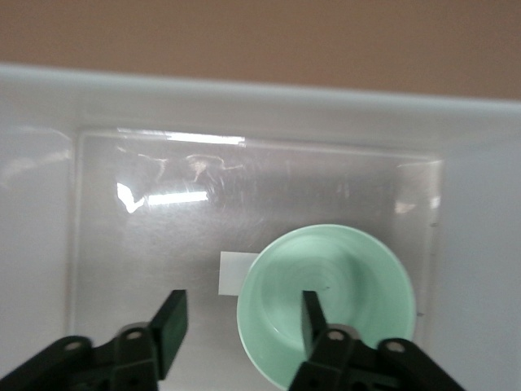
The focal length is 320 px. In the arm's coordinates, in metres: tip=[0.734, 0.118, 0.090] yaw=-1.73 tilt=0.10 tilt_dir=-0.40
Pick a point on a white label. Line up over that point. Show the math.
White label: pixel (236, 272)
Where the gripper would land: (246, 289)
Offset right in the image ≈ -0.009 m
Offset up in the image ≈ 0.004 m
Image right, in the arm's axes = (cos(yaw), sin(yaw)) = (cos(-1.73), sin(-1.73)) = (-0.159, -0.987)
Image up, in the arm's axes = (-sin(yaw), cos(yaw)) = (0.987, -0.159)
Move = offset right * image right + offset up * image up = -0.009 * (-0.159, -0.987) + 0.004 * (0.987, -0.159) = (0.005, 0.008) m
New position = tip + move = (0.734, 0.118) + (0.005, 0.008) = (0.739, 0.126) m
Length of the move = sqrt(0.005^2 + 0.008^2) = 0.009 m
Lined up before moving (within 0.02 m)? 0.009 < 0.02, so yes
